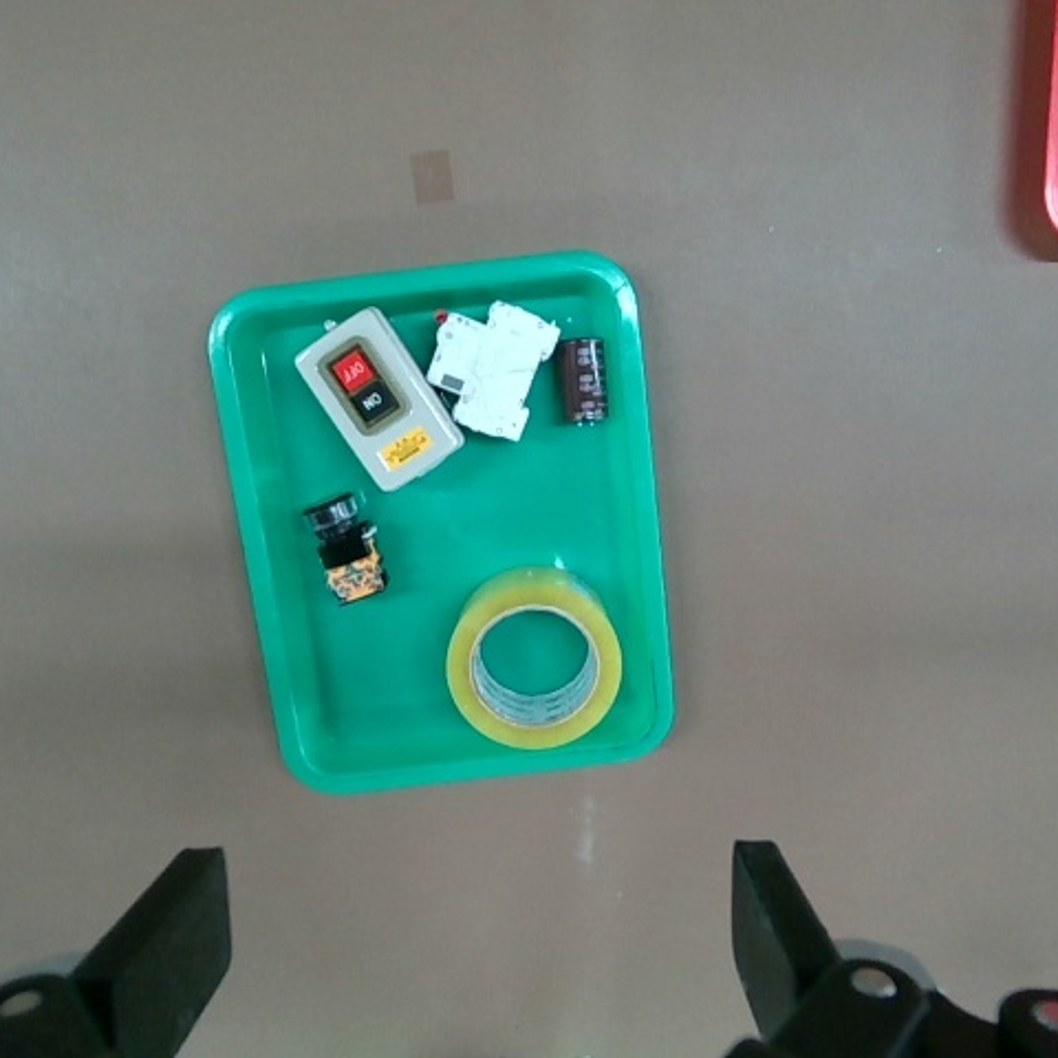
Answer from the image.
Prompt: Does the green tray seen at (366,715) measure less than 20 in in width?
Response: Yes

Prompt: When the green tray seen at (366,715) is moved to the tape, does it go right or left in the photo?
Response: Right

